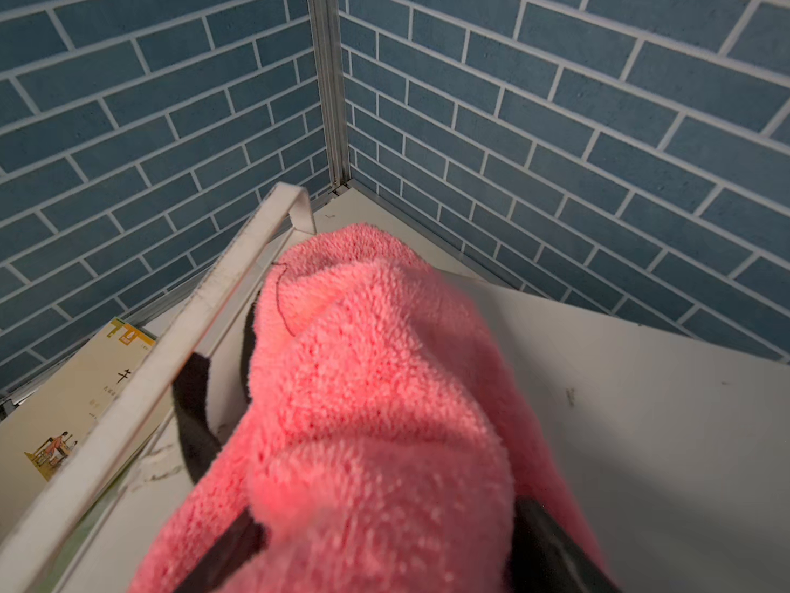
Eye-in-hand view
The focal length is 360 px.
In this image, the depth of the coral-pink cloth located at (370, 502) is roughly 0.063 m.
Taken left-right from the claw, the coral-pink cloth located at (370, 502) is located 0.002 m left.
